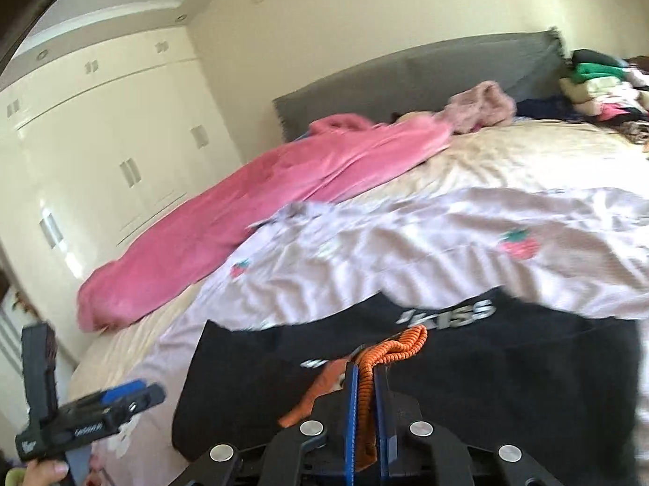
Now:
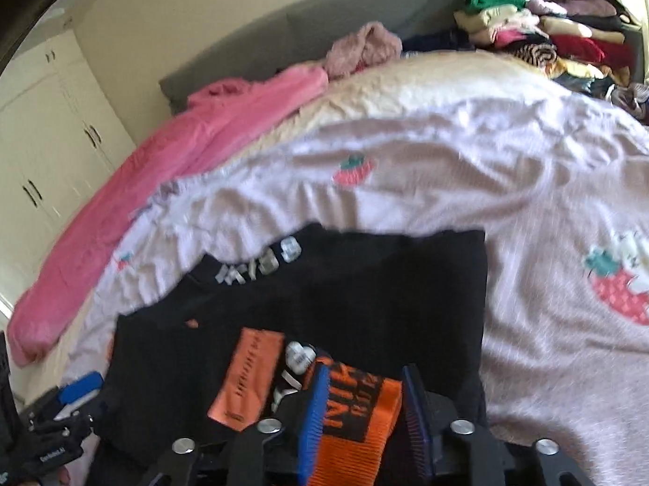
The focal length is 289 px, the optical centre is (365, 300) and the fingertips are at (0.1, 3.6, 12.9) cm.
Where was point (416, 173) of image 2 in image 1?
[578, 260]
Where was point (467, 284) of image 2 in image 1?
[630, 362]
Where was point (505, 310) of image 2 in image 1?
[646, 386]
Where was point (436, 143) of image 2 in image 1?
[590, 233]
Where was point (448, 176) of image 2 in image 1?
[602, 267]
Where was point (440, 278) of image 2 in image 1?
[614, 356]
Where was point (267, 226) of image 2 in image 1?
[442, 279]
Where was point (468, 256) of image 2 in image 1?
[629, 340]
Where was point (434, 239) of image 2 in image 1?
[608, 323]
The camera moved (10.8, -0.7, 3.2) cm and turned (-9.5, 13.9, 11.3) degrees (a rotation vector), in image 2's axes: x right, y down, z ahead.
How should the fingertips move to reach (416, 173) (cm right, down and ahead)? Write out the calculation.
Match in image 1: (578, 260)
Lens distortion: too large to triangulate
Estimated depth ~ 27.0 cm
Right of the camera ~ 5.2 cm
Down from the camera ~ -12.9 cm
Offset = (right, down, depth) - fingertips = (5.2, -12.9, 27.0) - (0.1, 3.6, 12.9) = (5.1, -16.5, 14.1) cm
Between the fingers? no
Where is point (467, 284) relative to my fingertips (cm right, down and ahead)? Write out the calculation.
Match in image 1: (630, 362)
Lens distortion: too large to triangulate
Estimated depth ~ 16.3 cm
Right of the camera ~ 6.1 cm
Down from the camera ~ -1.0 cm
Offset = (right, down, depth) - fingertips = (6.1, -1.0, 16.3) - (0.1, 3.6, 12.9) = (6.0, -4.6, 3.4) cm
Between the fingers? no
